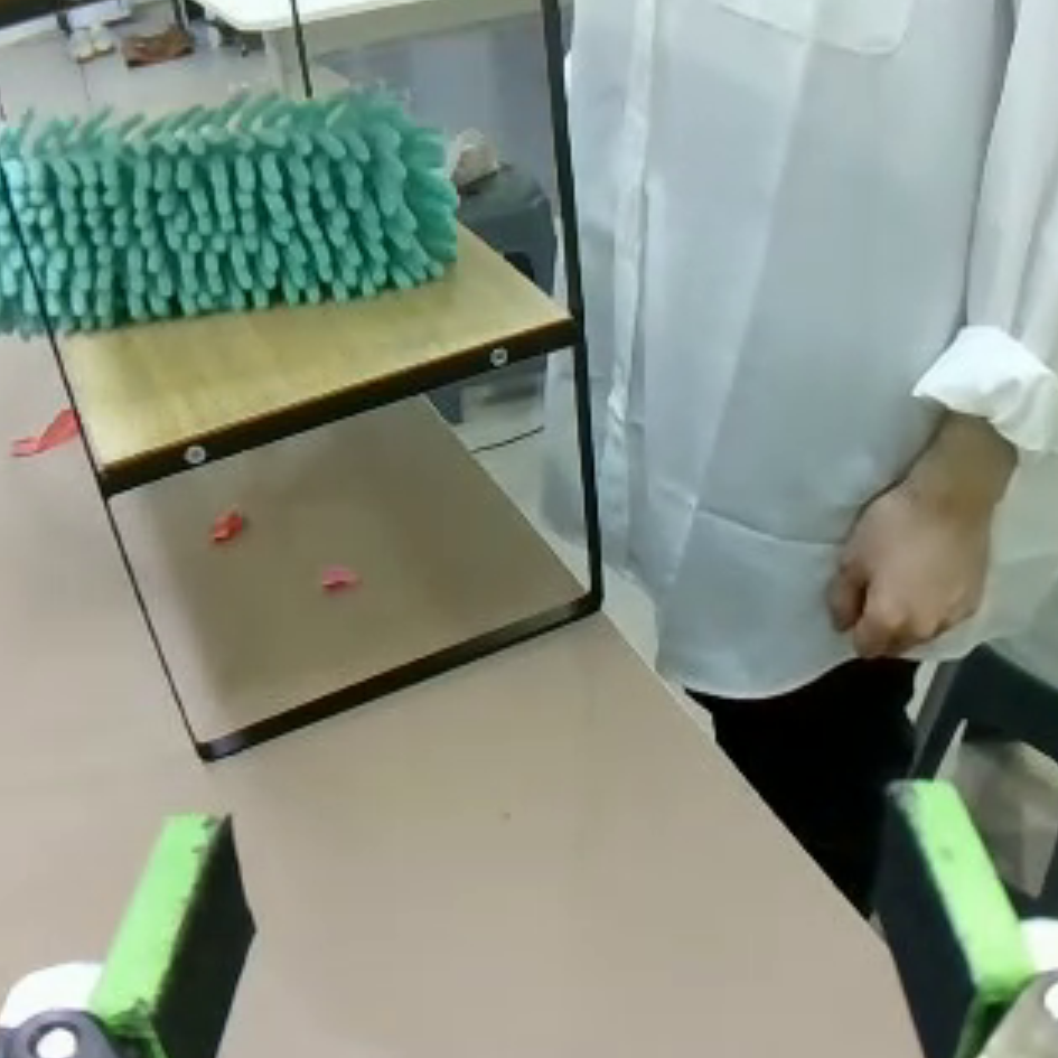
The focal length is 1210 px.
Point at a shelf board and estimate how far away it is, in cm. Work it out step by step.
Pixel: (216, 384)
Edge pixels: (82, 418), (519, 275)
Size in the image = sqrt((519 - 82)^2 + (418 - 275)^2) = 460 px
Real size: about 19.7 cm
Distance = focal length * real size / size in the image = 1210 * 19.7 / 460 = 51.8 cm
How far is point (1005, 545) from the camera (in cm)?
66.8
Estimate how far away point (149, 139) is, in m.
0.516
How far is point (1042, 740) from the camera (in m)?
1.123
